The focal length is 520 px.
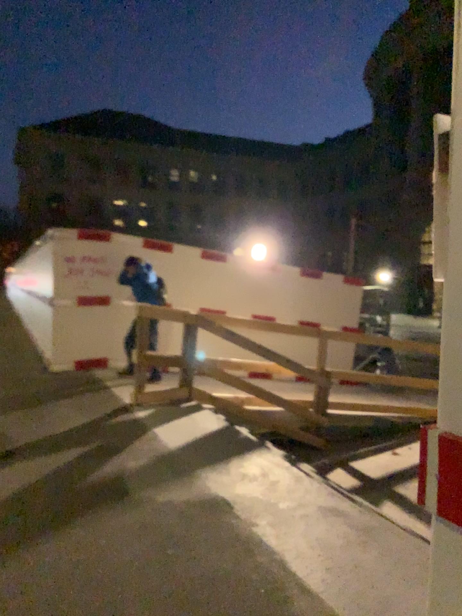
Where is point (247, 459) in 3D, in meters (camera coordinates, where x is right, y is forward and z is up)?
(0.13, 3.80, -1.16)

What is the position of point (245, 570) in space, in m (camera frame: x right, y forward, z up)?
(0.07, 2.40, -1.25)

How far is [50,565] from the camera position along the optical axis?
8.10 ft

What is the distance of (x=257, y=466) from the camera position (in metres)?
3.65

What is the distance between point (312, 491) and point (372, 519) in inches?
18.6

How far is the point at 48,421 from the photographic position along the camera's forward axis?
184 inches

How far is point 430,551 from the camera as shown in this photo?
91 centimetres

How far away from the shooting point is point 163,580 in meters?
2.33

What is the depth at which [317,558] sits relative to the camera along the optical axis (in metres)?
2.51

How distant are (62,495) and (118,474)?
43 centimetres

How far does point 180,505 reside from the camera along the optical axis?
10.1 feet

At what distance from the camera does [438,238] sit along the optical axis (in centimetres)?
93

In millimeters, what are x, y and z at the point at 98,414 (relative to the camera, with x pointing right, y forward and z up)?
(-1250, 4926, -1072)

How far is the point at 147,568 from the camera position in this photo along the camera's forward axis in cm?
243
